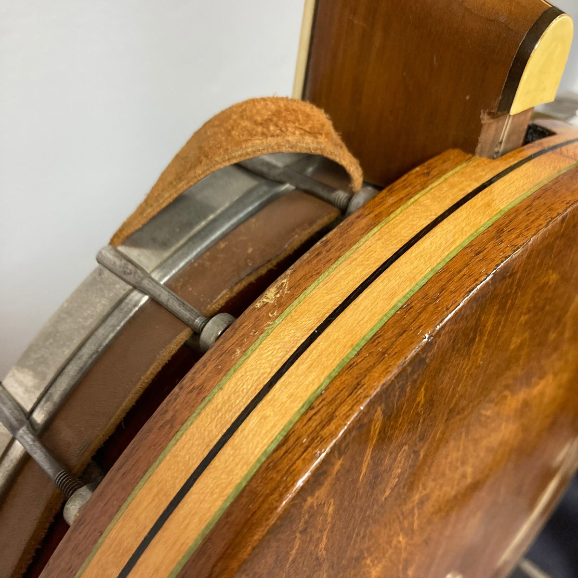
Operator: Looking at this photo, what's the depth of the brown leather strap at column 243, row 145? I need it in cm.
Robot: ~29cm
Operator: Tell me the distance from the camera to the point at column 37, row 415. I need it in cm.
Robot: ~29cm
Operator: Give an estimate of the distance between the point at column 480, row 42 and the brown leather strap at column 243, row 145. I need it in cm.
Robot: ~10cm
Operator: Distance from camera to the point at column 525, row 19: does it exceed 60cm?
Robot: No
Operator: For this image, determine the depth of the point at column 378, row 55. I need it in cm.
Robot: ~32cm
Operator: The point at column 480, row 42 is how far from the camera? I need it in cm.
Robot: ~29cm
